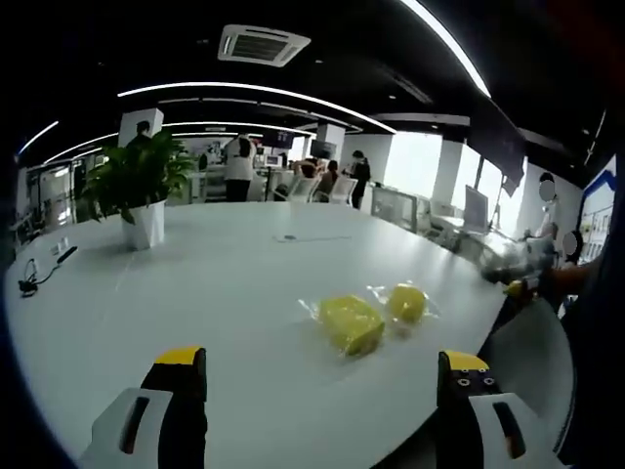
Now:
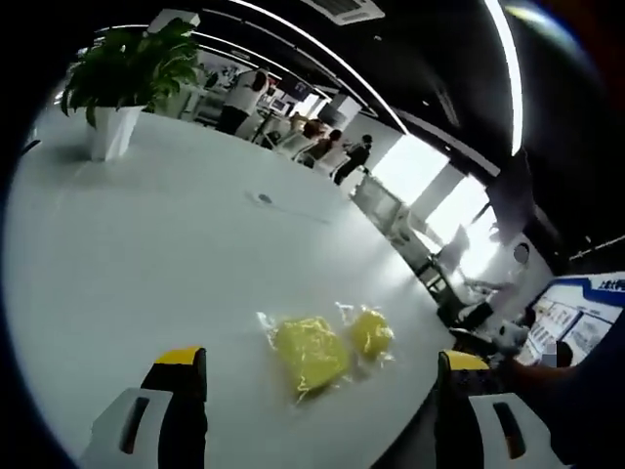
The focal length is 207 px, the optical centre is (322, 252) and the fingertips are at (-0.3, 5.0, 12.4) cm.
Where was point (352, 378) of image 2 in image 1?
[397, 338]
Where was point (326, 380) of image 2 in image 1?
[366, 332]
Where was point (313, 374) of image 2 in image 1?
[353, 328]
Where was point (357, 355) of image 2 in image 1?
[398, 320]
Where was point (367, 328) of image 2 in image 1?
[402, 299]
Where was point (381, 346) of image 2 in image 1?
[418, 308]
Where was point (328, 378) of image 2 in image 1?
[367, 330]
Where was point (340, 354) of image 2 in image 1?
[374, 313]
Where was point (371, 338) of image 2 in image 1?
[408, 304]
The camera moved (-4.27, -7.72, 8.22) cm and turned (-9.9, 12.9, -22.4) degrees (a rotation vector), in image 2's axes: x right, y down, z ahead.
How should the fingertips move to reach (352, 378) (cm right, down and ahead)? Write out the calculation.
In image 1: (397, 338)
Lens distortion: too large to triangulate
Depth ≈ 27.2 cm
Right of the camera ≈ 4.5 cm
Down from the camera ≈ 19.2 cm
From the fingertips = (right, down, depth) - fingertips = (4.5, 19.2, 27.2) - (-0.3, 5.0, 12.4) = (4.8, 14.2, 14.8) cm
Would the fingertips close on that exact spot? no
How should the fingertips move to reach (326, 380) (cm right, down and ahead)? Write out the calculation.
In image 1: (366, 332)
Lens distortion: too large to triangulate
Depth ≈ 20.4 cm
Right of the camera ≈ 0.5 cm
Down from the camera ≈ 14.6 cm
From the fingertips = (right, down, depth) - fingertips = (0.5, 14.6, 20.4) - (-0.3, 5.0, 12.4) = (0.8, 9.6, 8.0) cm
Would the fingertips close on that exact spot? no
